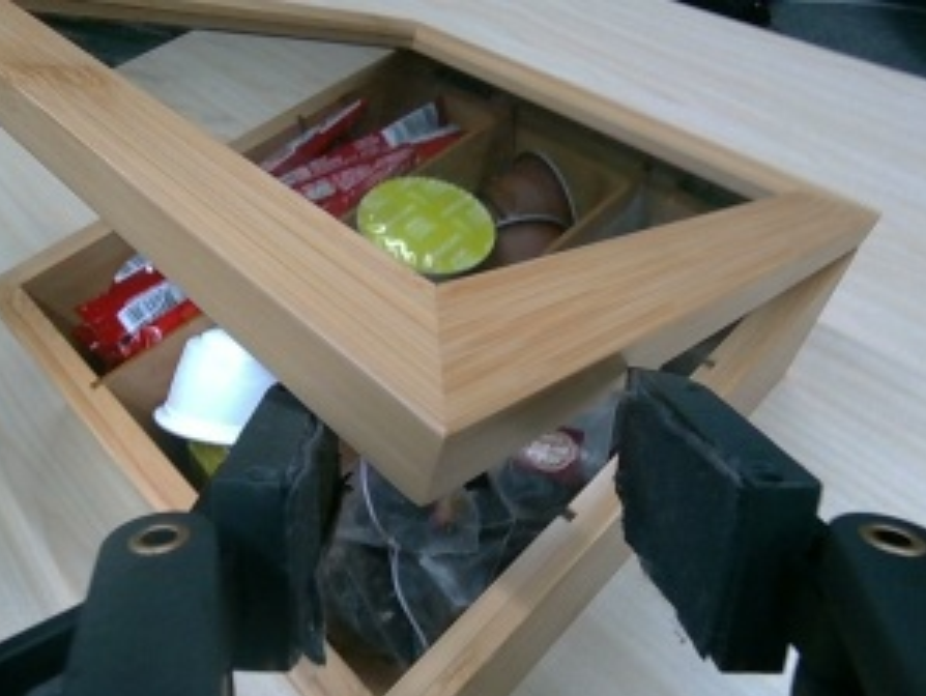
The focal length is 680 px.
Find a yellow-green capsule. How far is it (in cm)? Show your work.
Position in the image: (427, 225)
Opposite edges: (374, 186), (486, 260)
Size in the image = √((486 - 374)² + (260 - 186)²) = 134 px
Actual size ≈ 5.4 cm
Distance = focal length · actual size / size in the image = 680 · 5.4 / 134 = 27.4 cm
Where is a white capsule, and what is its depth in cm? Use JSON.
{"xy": [212, 383], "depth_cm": 21.7}
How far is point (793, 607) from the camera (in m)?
0.069
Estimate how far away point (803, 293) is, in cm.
22.3
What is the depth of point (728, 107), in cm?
41.6
